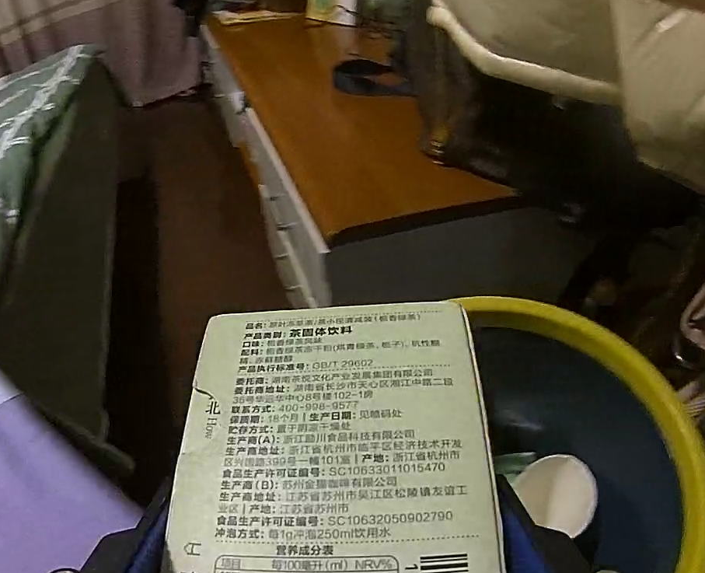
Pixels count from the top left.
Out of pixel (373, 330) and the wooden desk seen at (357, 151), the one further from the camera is the wooden desk seen at (357, 151).
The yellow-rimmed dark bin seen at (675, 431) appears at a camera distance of 22.1 cm.
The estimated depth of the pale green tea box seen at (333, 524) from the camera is 8.3 cm.
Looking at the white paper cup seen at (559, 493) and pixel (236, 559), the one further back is the white paper cup seen at (559, 493).
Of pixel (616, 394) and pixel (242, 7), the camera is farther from pixel (242, 7).
